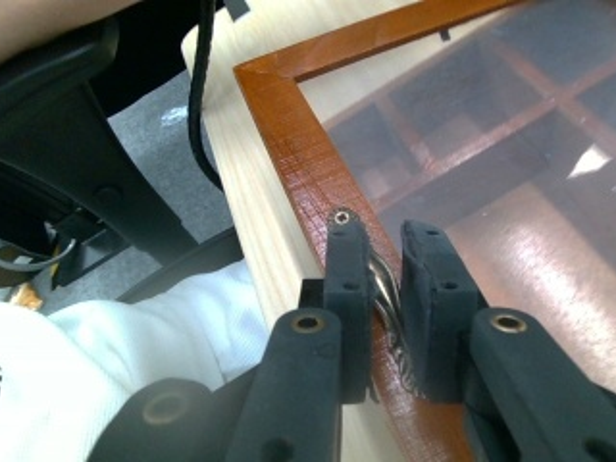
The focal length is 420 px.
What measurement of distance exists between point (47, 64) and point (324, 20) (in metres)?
0.22

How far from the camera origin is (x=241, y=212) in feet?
0.94

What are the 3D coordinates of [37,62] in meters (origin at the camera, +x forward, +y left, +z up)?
(0.316, 0.192, 0.121)

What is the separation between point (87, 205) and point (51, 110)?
111mm

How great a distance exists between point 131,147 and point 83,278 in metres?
0.56

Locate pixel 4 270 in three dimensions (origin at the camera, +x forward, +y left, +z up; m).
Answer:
(1.444, 0.978, -0.128)

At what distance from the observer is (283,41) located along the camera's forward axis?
1.257 ft

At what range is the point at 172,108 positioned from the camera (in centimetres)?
173.6

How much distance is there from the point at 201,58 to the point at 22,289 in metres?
1.55

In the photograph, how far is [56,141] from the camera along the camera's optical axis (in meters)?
0.38

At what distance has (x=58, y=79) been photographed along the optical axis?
32.6 centimetres

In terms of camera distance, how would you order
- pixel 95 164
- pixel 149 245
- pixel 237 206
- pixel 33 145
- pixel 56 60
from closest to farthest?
pixel 237 206, pixel 56 60, pixel 33 145, pixel 95 164, pixel 149 245

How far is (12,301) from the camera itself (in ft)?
4.98

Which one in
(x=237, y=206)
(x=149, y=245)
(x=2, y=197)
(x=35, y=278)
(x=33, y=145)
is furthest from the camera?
(x=35, y=278)

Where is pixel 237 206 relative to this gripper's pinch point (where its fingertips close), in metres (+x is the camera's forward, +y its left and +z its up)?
(0.181, 0.066, 0.023)

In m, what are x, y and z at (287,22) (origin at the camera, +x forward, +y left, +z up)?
(0.394, 0.018, 0.196)

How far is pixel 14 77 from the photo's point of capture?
0.32 metres

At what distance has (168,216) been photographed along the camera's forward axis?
1.658 feet

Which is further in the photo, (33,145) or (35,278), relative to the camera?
(35,278)

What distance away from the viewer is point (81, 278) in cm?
148.1

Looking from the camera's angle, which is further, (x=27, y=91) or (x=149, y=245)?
(x=149, y=245)

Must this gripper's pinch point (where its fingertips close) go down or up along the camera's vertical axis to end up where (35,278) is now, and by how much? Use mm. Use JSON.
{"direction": "down", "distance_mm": 161}

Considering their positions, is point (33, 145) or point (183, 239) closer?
point (33, 145)

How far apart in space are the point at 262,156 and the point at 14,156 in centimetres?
22.8

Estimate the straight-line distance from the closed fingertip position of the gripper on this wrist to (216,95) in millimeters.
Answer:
303

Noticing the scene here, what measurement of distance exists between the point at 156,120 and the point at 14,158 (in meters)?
1.47
